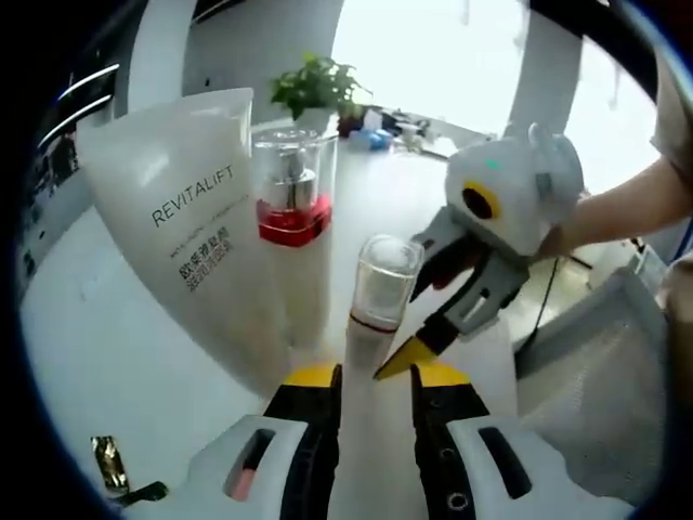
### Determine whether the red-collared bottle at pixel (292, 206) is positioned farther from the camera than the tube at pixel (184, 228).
yes

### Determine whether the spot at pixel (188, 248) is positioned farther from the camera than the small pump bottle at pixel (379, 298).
no

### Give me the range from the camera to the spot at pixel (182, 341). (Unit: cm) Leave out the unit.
15.7

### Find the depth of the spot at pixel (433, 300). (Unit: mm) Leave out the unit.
247

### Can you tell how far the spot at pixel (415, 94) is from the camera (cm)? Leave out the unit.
160.1

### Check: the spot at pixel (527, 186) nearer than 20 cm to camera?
yes

